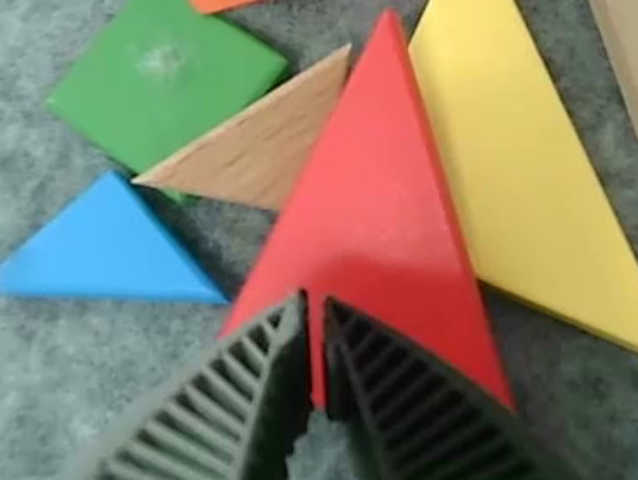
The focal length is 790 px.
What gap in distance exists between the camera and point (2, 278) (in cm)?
15.4

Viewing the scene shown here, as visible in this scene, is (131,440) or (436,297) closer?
(131,440)

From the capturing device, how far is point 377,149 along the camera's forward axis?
0.464ft

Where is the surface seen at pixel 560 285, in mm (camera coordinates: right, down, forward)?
(43, 8, 139)

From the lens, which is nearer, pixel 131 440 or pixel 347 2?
pixel 131 440

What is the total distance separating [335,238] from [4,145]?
0.07m

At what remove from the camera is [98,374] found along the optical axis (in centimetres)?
15.1

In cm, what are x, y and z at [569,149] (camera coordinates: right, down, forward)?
(4.6, -1.7, 14.2)

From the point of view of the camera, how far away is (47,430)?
0.15 meters

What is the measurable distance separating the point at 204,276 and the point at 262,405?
0.180 feet

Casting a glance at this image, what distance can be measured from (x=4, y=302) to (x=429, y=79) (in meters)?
0.09

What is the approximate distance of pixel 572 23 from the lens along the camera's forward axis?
14.9cm

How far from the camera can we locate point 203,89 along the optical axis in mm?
151

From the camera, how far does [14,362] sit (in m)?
0.15

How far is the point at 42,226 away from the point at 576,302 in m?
0.10

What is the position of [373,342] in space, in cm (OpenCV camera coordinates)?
(0.8, 1.5, 11.6)

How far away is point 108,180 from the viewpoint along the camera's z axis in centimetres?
15.3

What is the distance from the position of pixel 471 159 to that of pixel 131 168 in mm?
63

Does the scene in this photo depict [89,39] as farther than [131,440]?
Yes

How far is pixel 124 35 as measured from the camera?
6.08 inches

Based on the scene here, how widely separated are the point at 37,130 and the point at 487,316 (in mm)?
94
